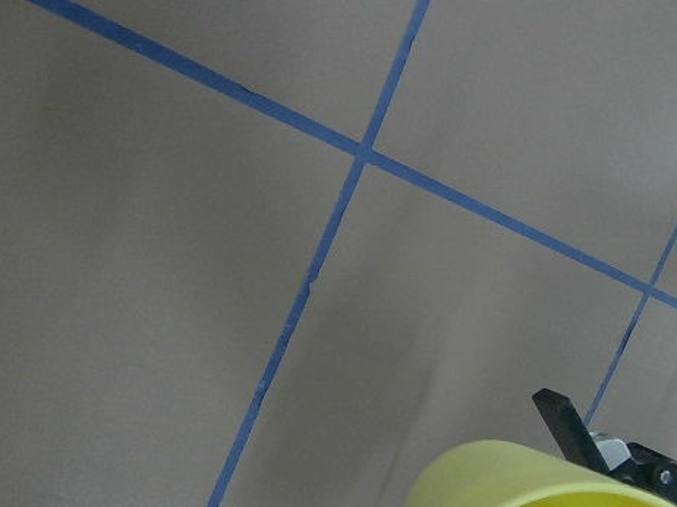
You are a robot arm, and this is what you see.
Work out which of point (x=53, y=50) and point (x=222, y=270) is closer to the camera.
point (x=53, y=50)
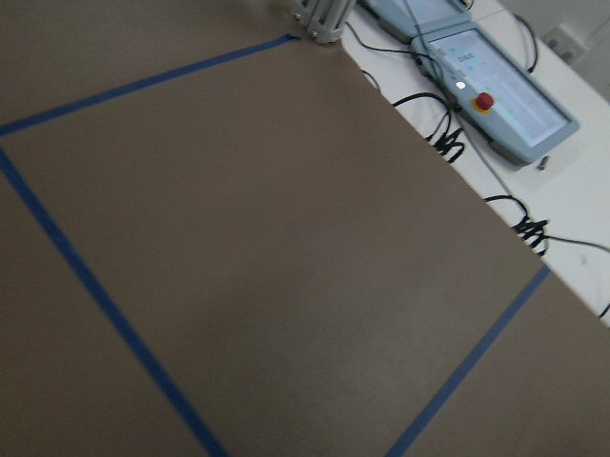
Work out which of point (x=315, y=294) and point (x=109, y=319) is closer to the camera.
point (x=109, y=319)
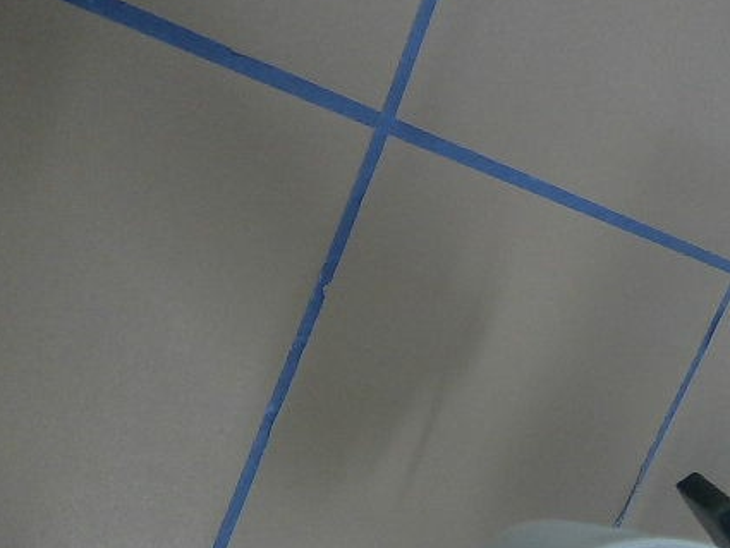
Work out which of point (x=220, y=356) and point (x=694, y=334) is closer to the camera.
point (x=220, y=356)
